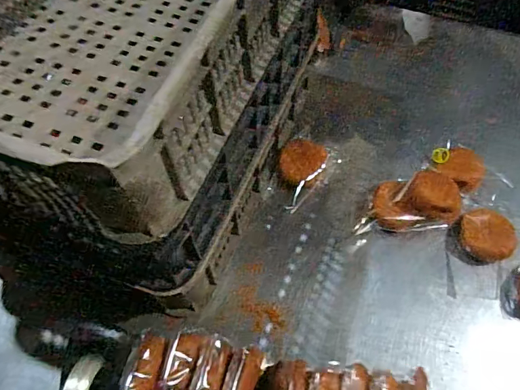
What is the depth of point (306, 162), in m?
0.760
